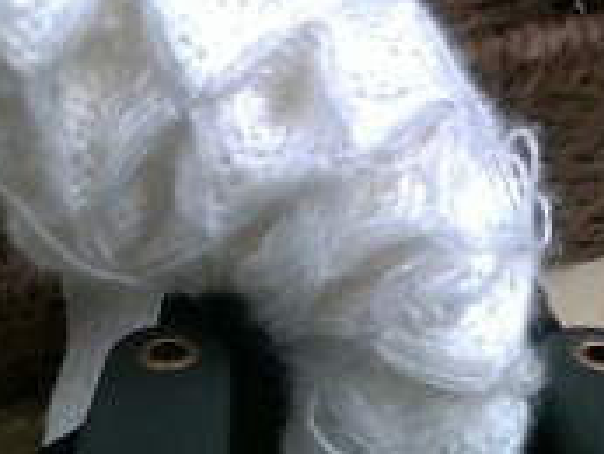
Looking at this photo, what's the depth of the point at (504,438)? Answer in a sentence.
It's about 7.0 cm away.
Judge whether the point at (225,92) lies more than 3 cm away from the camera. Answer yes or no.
Yes.
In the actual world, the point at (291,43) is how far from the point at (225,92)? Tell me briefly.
roughly 0.7 cm
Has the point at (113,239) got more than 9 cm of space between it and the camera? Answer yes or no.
No.
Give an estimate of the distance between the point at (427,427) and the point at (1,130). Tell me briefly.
Around 4.5 cm, point to point.
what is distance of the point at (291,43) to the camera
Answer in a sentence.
It's 6.1 cm away.
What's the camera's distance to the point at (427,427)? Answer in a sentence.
The point at (427,427) sits about 6.8 cm away.
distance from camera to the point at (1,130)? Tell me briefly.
Around 6.2 cm.
